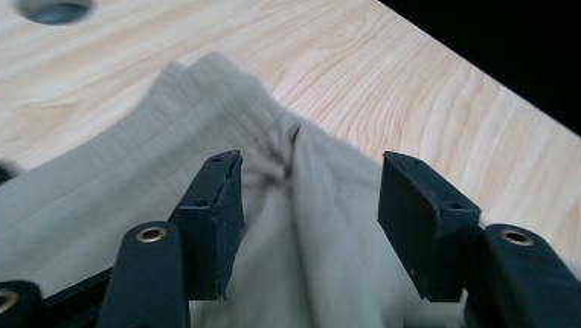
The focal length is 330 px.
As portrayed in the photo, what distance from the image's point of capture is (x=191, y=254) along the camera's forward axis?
0.073m

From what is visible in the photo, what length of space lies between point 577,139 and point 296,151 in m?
0.268

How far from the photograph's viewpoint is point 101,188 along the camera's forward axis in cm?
17.4

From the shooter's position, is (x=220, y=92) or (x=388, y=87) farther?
(x=388, y=87)

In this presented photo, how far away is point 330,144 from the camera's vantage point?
23.0 centimetres

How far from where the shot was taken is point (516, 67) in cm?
37.3

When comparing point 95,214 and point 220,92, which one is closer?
point 95,214

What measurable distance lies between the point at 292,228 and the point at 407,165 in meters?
0.109

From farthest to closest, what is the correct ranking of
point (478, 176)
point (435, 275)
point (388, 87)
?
point (388, 87)
point (478, 176)
point (435, 275)

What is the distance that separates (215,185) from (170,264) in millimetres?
27

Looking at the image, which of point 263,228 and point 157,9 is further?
point 157,9

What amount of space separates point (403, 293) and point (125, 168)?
0.169 meters

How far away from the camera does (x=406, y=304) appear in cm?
18.2

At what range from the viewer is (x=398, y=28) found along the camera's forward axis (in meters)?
0.325

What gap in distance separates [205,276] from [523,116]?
1.079 feet

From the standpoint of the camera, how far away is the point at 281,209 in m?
0.196

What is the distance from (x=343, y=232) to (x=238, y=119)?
0.326 feet

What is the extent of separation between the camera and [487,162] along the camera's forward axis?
26.0 cm

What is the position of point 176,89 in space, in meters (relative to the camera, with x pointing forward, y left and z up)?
(0.221, 0.078, 0.051)

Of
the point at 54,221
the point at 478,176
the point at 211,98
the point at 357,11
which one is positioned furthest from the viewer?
the point at 357,11

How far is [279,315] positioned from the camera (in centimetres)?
16.7

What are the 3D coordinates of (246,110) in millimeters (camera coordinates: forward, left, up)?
(227, 31, 37)

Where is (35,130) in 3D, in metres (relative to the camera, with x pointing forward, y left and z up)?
(0.182, 0.145, 0.019)
